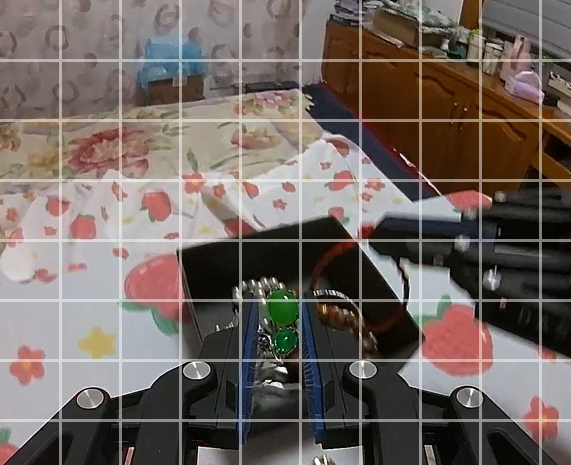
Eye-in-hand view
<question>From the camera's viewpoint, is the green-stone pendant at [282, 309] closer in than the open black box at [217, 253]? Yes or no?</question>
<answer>Yes</answer>
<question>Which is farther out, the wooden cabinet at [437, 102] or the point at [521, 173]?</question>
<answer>The wooden cabinet at [437, 102]</answer>
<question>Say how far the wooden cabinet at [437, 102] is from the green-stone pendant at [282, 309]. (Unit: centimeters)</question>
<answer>156.9 cm</answer>
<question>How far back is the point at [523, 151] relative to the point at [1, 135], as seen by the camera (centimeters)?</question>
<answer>17.7 cm</answer>
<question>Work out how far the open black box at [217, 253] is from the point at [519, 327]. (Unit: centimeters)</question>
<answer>20.4 cm</answer>
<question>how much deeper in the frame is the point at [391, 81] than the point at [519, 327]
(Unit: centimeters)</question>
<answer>153.2 cm</answer>
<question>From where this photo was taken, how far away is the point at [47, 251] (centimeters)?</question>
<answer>59.6 cm</answer>
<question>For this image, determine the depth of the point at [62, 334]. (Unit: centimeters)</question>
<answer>23.1 cm</answer>
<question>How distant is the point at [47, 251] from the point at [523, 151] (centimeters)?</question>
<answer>150.6 cm</answer>
